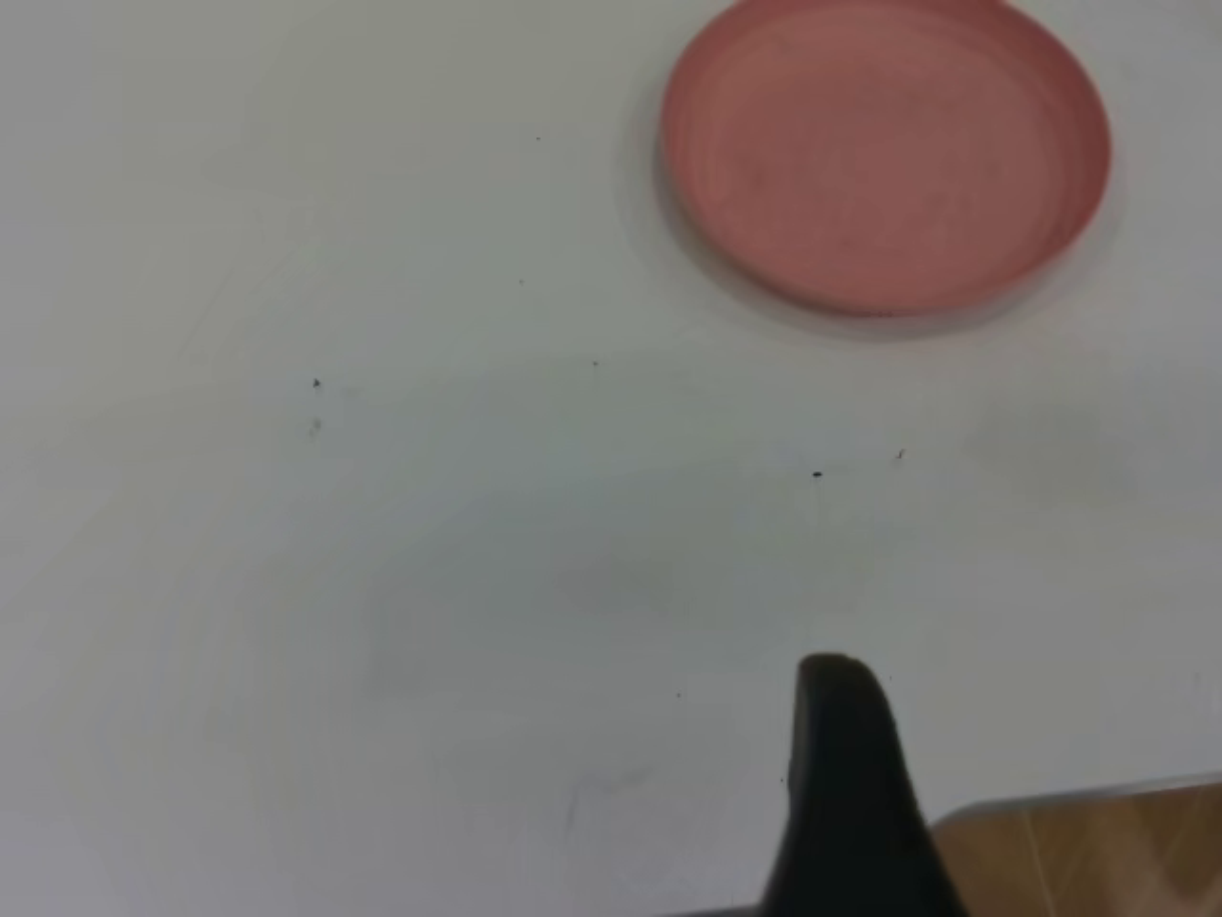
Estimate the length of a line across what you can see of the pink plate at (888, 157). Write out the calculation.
Actual size ≈ 19.5 cm
Edge pixels: (665, 157), (1110, 157)
Apparent size = 1110 − 665 = 445 px
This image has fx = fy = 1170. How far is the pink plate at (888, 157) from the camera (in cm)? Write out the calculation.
Depth = focal length × actual size ÷ apparent size = 1170 × 19.5 ÷ 445 = 51.3 cm
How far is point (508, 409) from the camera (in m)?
0.479
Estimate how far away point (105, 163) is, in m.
0.538
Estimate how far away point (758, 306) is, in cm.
50.1
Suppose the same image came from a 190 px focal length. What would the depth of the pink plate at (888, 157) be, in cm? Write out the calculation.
Depth = focal length × actual size ÷ apparent size = 190 × 19.5 ÷ 445 = 8.3 cm
